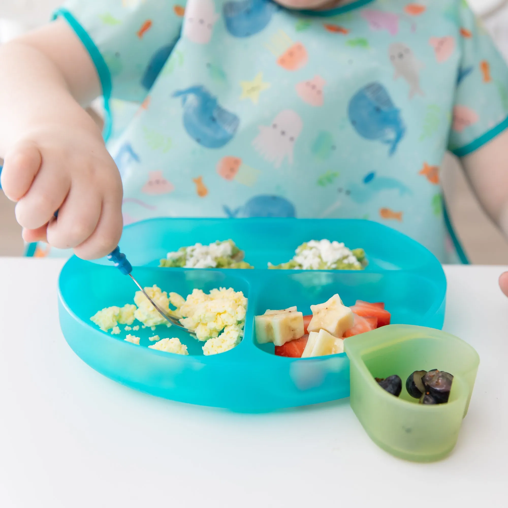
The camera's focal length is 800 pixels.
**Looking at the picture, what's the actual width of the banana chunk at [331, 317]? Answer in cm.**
2.2

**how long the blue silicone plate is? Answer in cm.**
22.7

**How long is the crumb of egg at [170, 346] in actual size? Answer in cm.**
2.0

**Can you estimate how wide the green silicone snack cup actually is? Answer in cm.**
6.4

